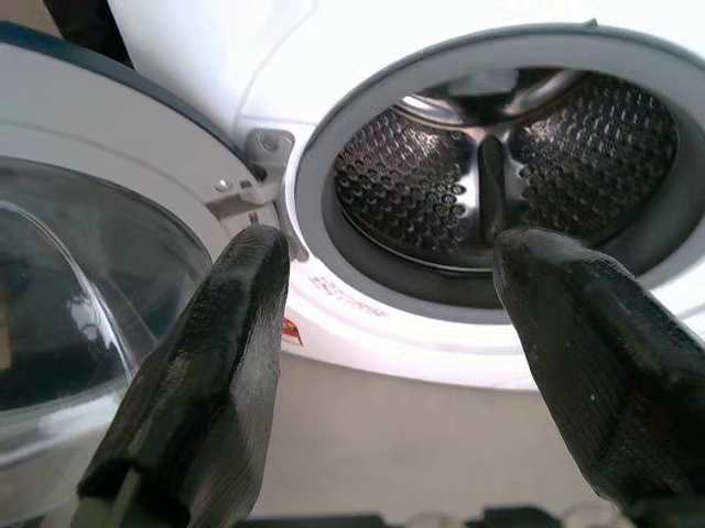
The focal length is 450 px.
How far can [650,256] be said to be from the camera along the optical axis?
1.364 feet

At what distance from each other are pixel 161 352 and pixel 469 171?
610mm

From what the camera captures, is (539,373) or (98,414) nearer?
(539,373)

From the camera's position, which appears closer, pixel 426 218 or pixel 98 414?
pixel 98 414

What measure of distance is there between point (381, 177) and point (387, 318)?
0.172m

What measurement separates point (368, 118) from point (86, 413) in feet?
0.966

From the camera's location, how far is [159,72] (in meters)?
0.293

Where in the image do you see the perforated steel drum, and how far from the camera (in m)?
(496, 177), 0.617 m

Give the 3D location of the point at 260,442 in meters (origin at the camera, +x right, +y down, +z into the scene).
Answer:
(-0.015, 0.029, 0.071)

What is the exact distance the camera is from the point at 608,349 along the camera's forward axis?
60 millimetres

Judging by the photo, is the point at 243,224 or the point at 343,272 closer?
the point at 243,224

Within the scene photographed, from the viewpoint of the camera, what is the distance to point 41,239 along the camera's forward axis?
258mm

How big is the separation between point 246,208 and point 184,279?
7.4cm

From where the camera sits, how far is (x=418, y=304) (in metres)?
0.523

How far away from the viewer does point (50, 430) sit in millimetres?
325

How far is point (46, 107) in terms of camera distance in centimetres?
23.2

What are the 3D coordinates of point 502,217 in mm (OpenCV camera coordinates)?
(198, -54, 602)

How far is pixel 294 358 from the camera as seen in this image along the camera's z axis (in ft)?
2.495
